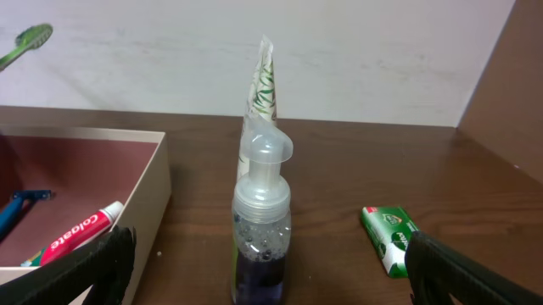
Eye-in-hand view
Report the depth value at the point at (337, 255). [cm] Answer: Maybe 31.0 cm.
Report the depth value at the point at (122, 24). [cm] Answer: Maybe 49.9 cm.
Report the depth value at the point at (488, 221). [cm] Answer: Maybe 38.0 cm.
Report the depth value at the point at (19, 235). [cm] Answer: Maybe 29.2 cm.
